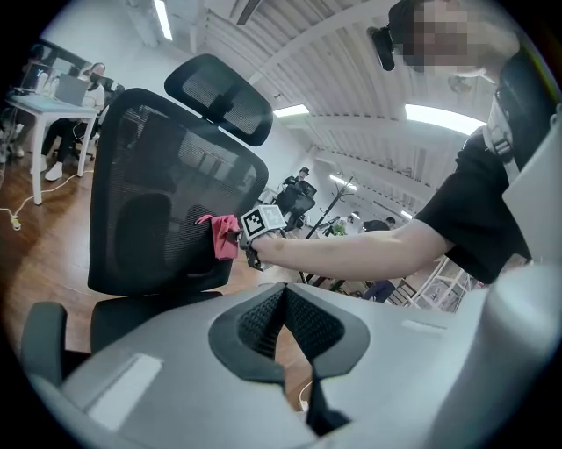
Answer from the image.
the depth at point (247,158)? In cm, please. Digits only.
39.2
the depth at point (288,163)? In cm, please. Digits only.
431.6
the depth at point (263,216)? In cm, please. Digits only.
29.3
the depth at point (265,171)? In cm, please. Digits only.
45.2
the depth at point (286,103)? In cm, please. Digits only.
252.5
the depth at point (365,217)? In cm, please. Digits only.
467.6
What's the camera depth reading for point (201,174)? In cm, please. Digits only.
31.1
